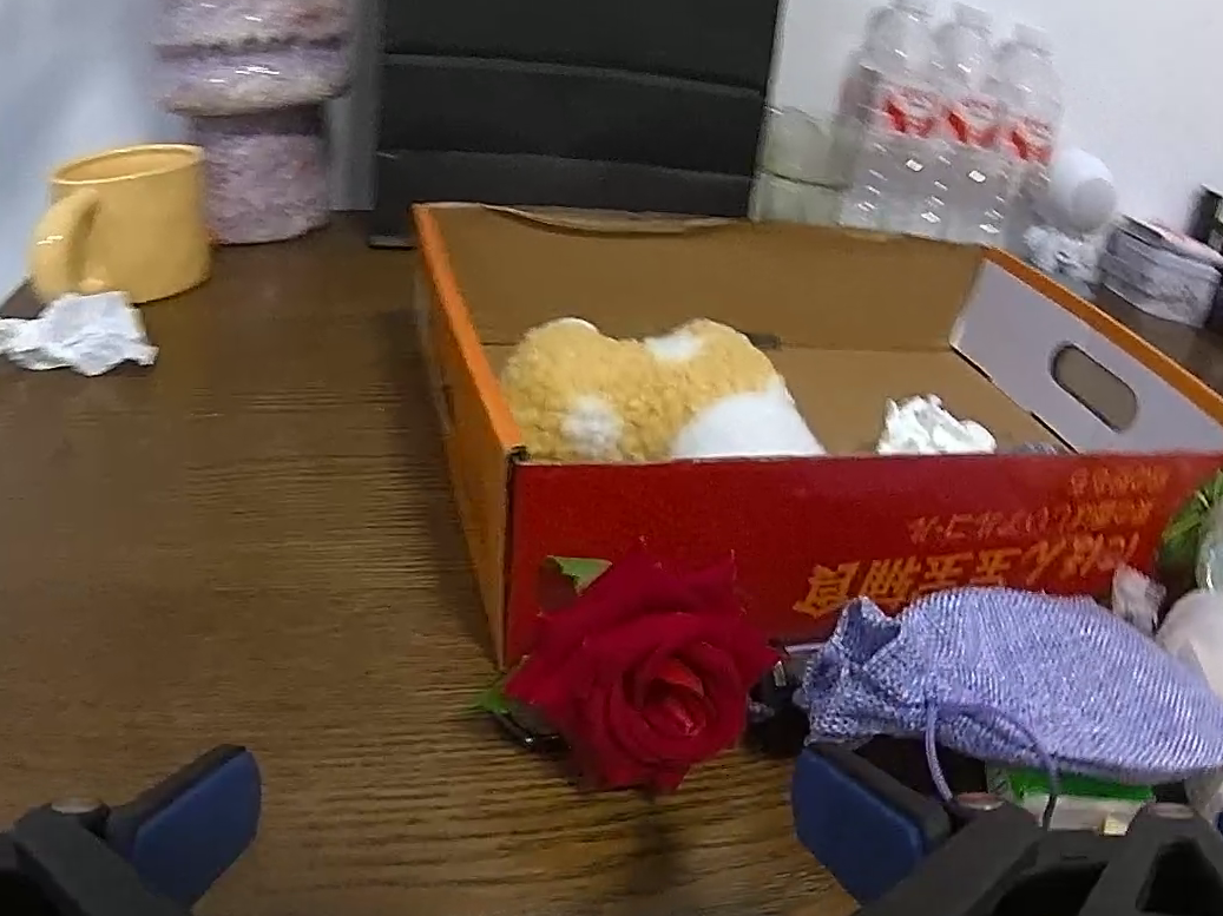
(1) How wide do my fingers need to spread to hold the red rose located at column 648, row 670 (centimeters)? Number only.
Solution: 5.1
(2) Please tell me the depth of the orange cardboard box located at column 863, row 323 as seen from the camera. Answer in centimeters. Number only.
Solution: 46.2
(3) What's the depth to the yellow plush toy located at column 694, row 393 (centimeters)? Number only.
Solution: 28.9
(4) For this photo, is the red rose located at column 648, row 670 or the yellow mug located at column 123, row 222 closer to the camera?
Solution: red rose
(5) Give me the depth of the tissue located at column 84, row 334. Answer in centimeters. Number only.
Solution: 38.9
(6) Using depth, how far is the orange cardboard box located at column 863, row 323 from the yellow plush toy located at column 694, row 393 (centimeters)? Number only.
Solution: 23.0
